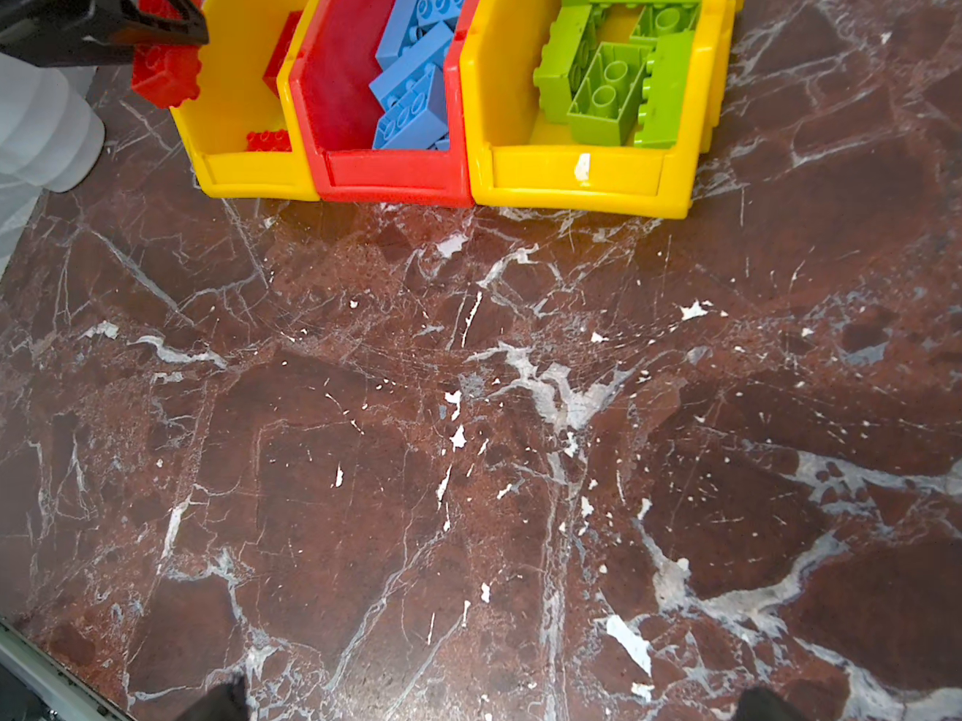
Question: If tape were laid horizontally from the left edge of the picture, which would it reach using less tape, the green lego at (x=664, y=86) or the studs-up brick at (x=411, y=126)?
Answer: the studs-up brick

Question: Sliding the studs-up brick at (x=411, y=126) toward the green lego at (x=664, y=86)? Push it left or right, as the camera sees it?
Answer: right

